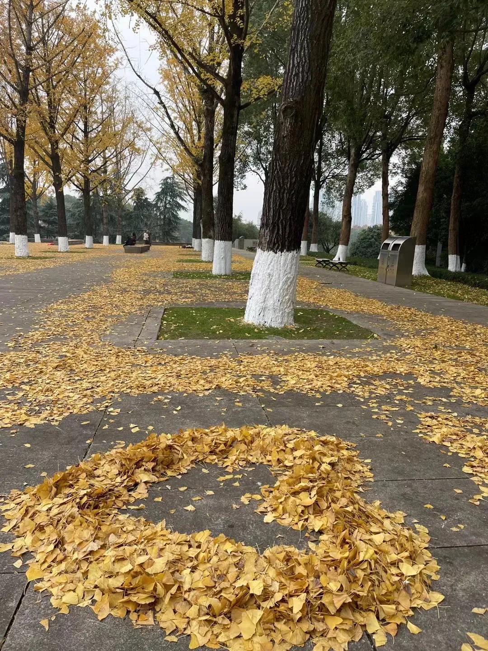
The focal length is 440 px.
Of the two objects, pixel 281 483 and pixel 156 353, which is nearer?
pixel 281 483

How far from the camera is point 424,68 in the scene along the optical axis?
1731 centimetres

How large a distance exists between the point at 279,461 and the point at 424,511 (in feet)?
2.80

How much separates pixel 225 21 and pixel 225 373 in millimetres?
9659

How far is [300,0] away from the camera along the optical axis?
6.07 m

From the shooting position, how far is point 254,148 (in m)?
33.5

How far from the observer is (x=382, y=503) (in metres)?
2.35

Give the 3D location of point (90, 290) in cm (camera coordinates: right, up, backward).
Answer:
(-362, 82, -1038)

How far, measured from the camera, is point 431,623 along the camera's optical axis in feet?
5.36

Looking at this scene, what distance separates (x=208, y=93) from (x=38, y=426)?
1560 centimetres

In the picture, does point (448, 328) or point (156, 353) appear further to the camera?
point (448, 328)

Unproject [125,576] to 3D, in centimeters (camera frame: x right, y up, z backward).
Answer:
(-47, -100, -175)

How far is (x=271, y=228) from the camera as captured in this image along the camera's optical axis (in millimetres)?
6527

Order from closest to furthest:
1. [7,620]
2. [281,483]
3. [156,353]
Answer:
[7,620] → [281,483] → [156,353]

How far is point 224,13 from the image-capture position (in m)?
10.3

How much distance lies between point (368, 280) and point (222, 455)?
13431 mm

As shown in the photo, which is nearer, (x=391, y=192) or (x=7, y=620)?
(x=7, y=620)

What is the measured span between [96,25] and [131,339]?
1929 centimetres

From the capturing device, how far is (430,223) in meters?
26.5

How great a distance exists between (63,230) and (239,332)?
20.5 m

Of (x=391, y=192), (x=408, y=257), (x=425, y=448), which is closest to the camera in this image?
(x=425, y=448)

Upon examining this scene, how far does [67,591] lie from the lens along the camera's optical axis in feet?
5.62

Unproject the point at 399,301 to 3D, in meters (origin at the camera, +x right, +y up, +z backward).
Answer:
(3.62, 0.55, -10.25)
